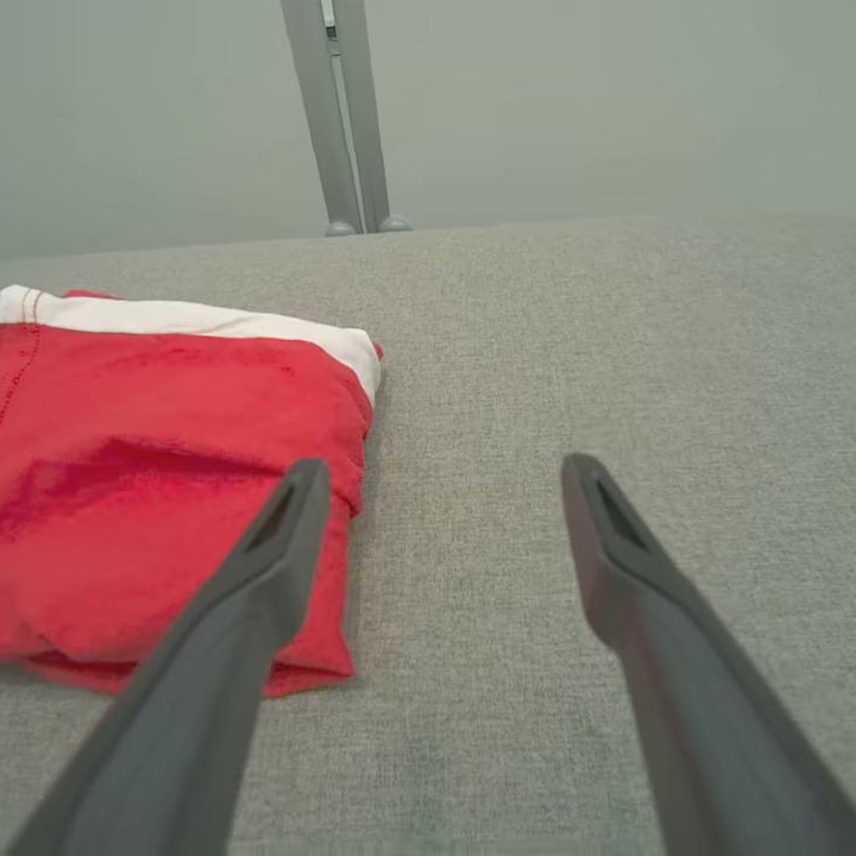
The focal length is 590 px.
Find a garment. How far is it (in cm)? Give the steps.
Position in the image: (145, 406)
Opposite edges: (89, 687), (127, 301)
Span in the image = √((127 − 89)² + (687 − 301)²) = 388 px
Real span ≈ 14.9 cm
Depth = focal length × real span / span in the image = 590 × 14.9 / 388 = 22.7 cm
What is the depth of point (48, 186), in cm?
68.4
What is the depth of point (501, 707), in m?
0.181
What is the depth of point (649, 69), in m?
0.580
